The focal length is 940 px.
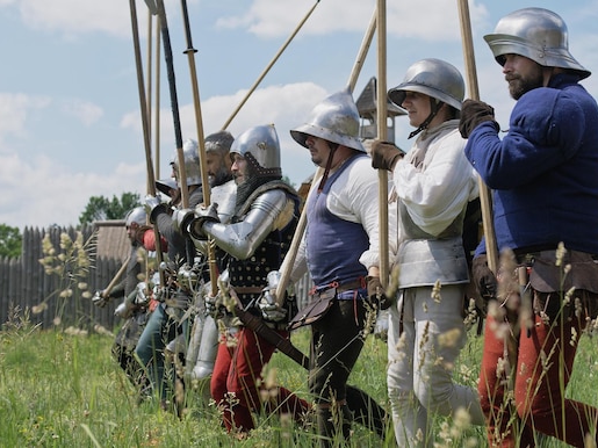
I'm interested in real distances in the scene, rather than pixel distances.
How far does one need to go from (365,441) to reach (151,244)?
9.09ft

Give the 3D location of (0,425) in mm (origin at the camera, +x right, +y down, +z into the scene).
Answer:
(-1117, 754, 3547)

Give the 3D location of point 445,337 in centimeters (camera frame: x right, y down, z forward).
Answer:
(28, 22, 181)

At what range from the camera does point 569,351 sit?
2.84 m

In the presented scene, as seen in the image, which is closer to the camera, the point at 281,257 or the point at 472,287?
the point at 472,287

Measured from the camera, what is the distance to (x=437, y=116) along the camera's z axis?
3.52 m

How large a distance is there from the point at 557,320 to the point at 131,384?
107 inches

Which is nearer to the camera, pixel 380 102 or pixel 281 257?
pixel 380 102

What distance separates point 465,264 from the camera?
3.32m

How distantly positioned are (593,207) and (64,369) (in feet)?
7.00

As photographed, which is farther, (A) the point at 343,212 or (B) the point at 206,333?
(B) the point at 206,333

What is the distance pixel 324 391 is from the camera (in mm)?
3762

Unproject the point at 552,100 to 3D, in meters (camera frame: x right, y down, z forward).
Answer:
(0.75, -0.37, 2.77)

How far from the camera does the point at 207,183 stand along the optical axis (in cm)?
445

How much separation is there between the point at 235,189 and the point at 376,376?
1.24 metres

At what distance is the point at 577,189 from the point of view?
9.28 ft

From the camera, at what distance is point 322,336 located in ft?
12.2

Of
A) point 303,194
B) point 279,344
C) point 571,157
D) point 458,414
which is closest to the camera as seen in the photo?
point 458,414

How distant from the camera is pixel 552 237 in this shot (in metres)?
2.82

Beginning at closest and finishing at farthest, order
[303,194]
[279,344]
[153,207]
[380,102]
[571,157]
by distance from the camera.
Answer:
[571,157] → [380,102] → [279,344] → [153,207] → [303,194]

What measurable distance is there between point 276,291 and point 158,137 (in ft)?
7.42

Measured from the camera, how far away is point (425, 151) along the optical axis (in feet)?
11.3

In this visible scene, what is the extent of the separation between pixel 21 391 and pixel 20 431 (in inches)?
17.1
